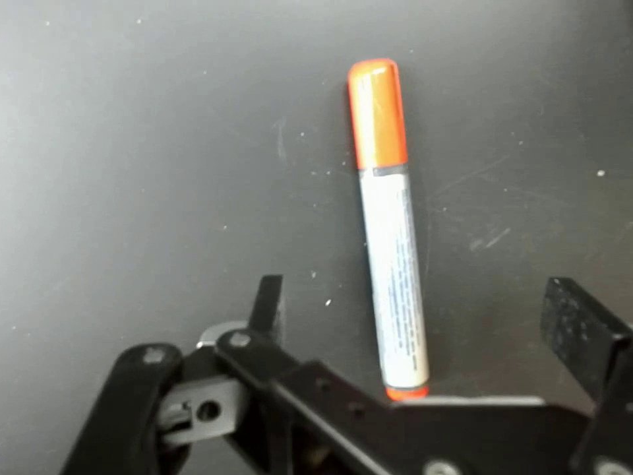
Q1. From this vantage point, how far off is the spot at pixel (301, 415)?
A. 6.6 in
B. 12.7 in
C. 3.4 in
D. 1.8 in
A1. C

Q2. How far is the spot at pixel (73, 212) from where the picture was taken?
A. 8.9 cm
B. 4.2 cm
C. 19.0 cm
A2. C

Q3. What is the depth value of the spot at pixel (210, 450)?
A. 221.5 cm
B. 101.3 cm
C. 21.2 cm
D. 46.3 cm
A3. C

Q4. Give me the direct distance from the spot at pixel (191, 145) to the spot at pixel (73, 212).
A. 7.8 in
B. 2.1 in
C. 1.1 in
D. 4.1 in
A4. B

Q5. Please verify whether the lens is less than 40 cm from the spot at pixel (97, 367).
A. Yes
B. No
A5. A

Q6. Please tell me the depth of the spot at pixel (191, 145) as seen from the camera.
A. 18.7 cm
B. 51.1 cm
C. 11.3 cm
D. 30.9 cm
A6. A

